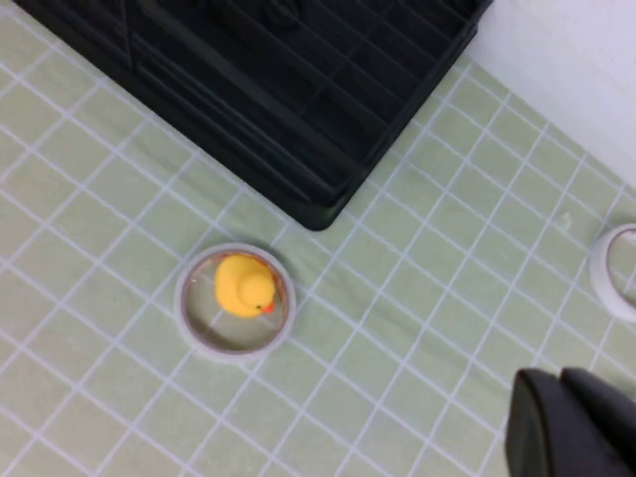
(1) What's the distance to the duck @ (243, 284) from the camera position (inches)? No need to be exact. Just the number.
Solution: 17
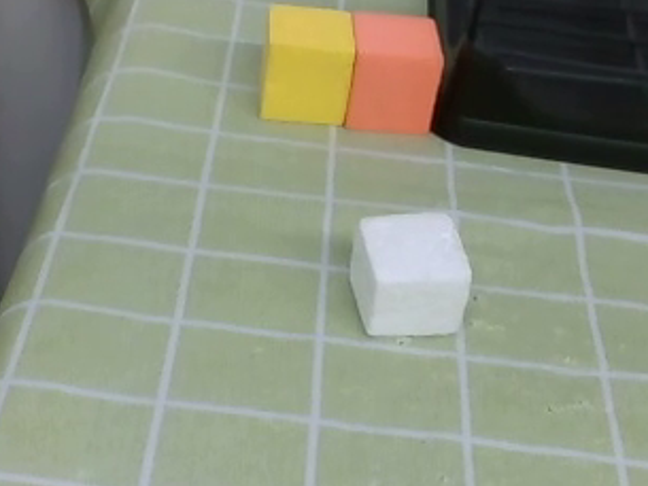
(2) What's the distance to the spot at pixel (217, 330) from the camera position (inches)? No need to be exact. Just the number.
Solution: 17
